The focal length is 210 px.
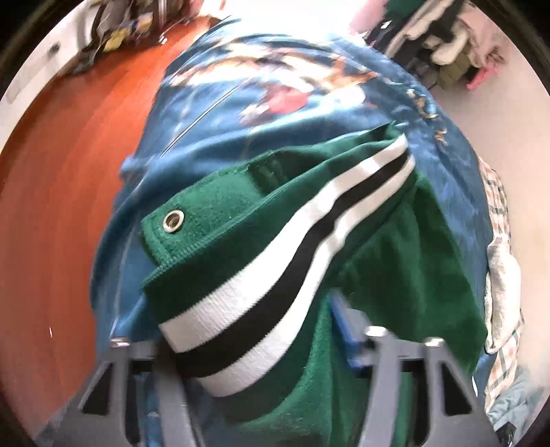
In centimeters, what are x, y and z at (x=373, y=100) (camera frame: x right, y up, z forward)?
(14.7, 20.6, 25.7)

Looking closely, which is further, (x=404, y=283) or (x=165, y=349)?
(x=404, y=283)

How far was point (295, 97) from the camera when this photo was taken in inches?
7.44

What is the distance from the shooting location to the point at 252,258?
75 mm

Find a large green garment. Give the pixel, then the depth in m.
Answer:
(396, 261), 0.137 m

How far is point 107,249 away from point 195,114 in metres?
0.125

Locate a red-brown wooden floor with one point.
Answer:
(69, 178)

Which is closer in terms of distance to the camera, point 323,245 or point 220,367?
point 220,367

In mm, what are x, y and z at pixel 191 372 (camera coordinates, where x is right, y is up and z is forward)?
(-32, -51, 61)

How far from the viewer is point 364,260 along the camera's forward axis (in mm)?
134

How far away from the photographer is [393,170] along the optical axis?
134mm

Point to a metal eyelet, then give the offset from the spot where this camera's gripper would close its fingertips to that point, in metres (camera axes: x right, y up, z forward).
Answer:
(174, 219), offset (-0.042, 0.040, -0.052)

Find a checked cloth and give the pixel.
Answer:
(497, 207)

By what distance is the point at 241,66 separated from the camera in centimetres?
18.0

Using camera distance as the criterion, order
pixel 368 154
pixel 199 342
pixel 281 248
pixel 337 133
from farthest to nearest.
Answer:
pixel 337 133 → pixel 368 154 → pixel 281 248 → pixel 199 342

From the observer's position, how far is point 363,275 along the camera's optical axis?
133mm

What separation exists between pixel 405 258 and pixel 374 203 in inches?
2.13

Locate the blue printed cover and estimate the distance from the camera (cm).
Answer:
(268, 104), 17.3 cm

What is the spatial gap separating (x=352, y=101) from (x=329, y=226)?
0.225 metres

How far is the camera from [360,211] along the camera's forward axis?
11.7 cm

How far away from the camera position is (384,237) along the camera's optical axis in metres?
0.139

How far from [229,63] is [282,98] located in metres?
0.081
